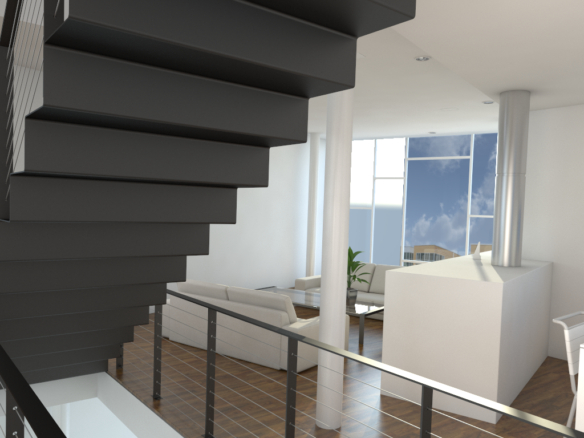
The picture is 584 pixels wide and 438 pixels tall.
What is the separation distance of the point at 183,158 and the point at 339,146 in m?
1.14

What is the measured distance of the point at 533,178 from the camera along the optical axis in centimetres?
461

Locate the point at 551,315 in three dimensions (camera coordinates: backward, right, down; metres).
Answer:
(-4.48, 2.30, 0.74)

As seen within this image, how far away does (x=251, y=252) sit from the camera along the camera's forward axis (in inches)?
279

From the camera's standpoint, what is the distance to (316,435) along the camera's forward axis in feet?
9.11

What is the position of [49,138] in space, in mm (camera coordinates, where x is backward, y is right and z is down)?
(-1593, -763, -296)

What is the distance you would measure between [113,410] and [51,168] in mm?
2575

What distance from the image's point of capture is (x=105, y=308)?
2709mm

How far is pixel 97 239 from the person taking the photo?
7.16 feet

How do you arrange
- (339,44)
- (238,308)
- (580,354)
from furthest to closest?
(238,308) > (580,354) > (339,44)

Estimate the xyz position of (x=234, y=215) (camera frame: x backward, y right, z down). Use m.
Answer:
(-2.32, -0.26, -0.08)

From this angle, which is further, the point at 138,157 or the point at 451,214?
the point at 451,214

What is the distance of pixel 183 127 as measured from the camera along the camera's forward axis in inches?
64.7

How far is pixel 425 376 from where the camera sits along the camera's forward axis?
3.25 metres

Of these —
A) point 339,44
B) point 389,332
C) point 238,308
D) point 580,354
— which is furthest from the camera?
point 238,308

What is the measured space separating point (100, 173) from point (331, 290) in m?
1.51

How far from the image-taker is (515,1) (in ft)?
7.42

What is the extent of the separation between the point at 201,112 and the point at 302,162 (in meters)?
6.39

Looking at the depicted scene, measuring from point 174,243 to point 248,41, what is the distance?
1208 mm

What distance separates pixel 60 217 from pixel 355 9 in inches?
49.2

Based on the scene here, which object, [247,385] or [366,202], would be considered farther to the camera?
[366,202]

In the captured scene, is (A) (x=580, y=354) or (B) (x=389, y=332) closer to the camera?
(A) (x=580, y=354)

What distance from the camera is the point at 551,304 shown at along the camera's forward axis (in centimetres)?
448
